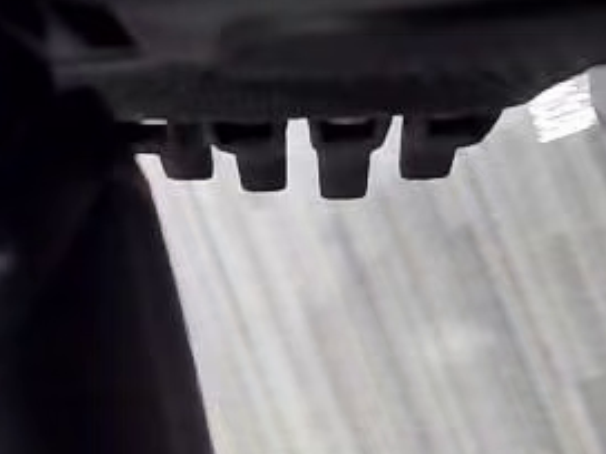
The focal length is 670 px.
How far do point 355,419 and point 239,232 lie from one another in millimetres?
272

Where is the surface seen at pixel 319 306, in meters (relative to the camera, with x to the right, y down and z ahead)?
(0.020, 0.097, 0.820)

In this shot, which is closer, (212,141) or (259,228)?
(212,141)

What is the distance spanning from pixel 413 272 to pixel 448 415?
0.170 meters

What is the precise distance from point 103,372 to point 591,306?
710 millimetres

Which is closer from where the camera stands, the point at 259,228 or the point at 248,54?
the point at 248,54

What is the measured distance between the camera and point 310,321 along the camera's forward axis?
2.717 ft

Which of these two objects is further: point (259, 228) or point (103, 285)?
point (259, 228)

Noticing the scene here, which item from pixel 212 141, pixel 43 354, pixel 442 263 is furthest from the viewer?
pixel 442 263

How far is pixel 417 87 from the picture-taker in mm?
74

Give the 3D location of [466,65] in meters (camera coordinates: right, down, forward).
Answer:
(0.015, -0.015, 0.066)

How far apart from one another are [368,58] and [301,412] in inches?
32.96

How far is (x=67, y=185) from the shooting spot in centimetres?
5.5

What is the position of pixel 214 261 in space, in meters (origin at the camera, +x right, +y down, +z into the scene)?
(-0.115, 0.046, 0.869)

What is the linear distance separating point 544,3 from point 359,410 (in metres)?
0.806

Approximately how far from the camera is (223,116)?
8.1cm

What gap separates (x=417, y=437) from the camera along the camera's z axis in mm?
800

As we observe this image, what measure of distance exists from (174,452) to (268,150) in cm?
6.0

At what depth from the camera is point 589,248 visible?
0.686 metres

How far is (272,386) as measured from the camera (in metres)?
0.869

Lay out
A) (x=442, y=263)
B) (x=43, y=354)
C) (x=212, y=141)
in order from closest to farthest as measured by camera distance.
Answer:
1. (x=43, y=354)
2. (x=212, y=141)
3. (x=442, y=263)

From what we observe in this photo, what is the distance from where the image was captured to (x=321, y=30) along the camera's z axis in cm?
5.5

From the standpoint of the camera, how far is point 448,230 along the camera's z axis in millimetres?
739
